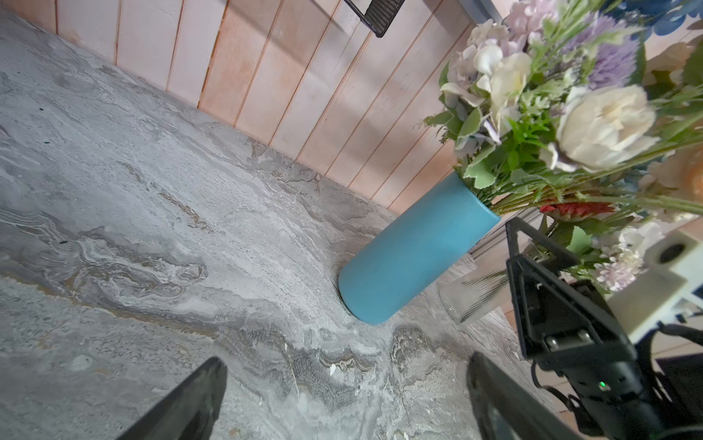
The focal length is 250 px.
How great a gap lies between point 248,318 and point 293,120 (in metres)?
0.37

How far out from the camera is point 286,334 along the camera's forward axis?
277 millimetres

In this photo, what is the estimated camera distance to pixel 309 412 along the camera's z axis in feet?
0.80

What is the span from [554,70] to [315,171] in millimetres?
410

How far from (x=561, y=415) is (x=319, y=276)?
2.128 ft

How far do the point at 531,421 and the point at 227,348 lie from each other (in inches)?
9.52

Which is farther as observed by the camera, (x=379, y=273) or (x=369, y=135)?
(x=369, y=135)

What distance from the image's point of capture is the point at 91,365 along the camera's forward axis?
17.6 cm

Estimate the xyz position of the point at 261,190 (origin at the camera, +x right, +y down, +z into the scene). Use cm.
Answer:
(-13.2, -5.4, 39.5)

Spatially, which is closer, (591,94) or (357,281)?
(591,94)

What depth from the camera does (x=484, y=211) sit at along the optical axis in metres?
0.25

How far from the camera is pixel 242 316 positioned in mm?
261

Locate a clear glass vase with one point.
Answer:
[471,297]

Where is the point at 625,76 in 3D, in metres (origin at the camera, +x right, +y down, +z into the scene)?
(0.200, -0.100, 0.175)

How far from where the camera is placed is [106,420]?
0.543ft

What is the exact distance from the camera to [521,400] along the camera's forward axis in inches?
2.68

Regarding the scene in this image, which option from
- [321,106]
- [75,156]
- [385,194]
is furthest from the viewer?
[385,194]

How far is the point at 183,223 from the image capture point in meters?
0.28
